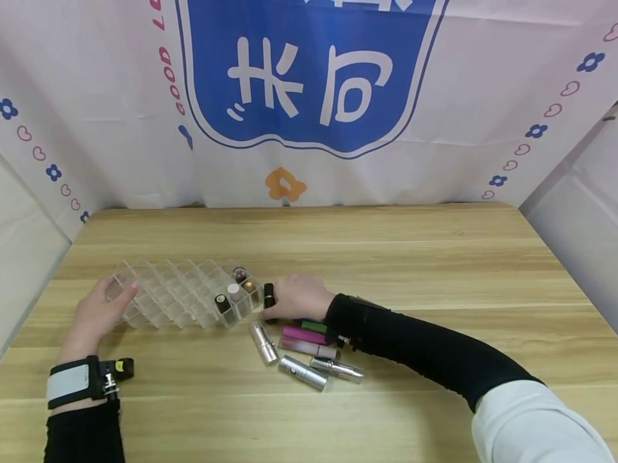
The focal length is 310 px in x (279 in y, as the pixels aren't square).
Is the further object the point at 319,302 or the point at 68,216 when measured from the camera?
the point at 68,216

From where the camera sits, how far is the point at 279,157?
0.614 m

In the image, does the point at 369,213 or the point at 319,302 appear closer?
the point at 319,302

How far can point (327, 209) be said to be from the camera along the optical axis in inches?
29.07

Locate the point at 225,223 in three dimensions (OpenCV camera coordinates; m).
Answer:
(-0.189, -0.019, 0.691)

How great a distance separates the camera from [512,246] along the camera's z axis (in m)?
0.678

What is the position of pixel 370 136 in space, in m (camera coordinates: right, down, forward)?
(0.115, -0.199, 0.590)

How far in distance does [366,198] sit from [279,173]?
218 millimetres

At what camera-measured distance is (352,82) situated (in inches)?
19.80

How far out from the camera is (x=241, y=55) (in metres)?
0.456

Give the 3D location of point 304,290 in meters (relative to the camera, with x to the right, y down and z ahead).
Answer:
(-0.007, 0.097, 0.463)

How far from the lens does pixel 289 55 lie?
42.8 centimetres

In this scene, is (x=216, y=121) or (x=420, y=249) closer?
(x=216, y=121)

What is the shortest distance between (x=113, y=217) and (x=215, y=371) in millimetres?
474

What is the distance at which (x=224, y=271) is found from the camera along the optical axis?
1.743 ft

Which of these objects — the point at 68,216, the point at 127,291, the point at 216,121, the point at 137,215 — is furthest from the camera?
the point at 137,215

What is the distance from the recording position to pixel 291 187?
0.685m

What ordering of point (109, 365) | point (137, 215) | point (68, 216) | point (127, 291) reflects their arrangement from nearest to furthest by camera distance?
point (109, 365) → point (127, 291) → point (68, 216) → point (137, 215)

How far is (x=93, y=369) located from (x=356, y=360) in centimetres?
36.7

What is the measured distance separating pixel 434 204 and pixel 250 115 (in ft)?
1.655

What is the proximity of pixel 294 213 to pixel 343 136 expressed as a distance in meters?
0.232

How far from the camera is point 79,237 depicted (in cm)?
64.0

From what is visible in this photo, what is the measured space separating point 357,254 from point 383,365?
9.31 inches
